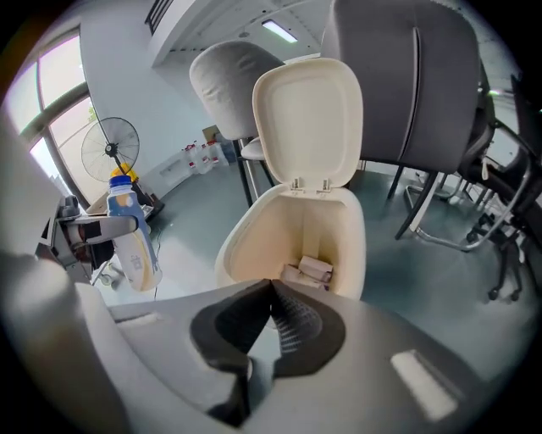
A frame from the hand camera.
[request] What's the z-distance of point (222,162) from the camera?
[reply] Depth: 83.8 inches.
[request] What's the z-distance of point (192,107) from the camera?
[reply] Depth: 76.8 inches.
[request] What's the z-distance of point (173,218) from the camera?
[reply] Depth: 47.5 inches.
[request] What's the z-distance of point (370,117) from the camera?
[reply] Depth: 8.2 inches.
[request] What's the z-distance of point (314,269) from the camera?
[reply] Depth: 16.6 inches.
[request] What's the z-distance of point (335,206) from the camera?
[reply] Depth: 10.0 inches.
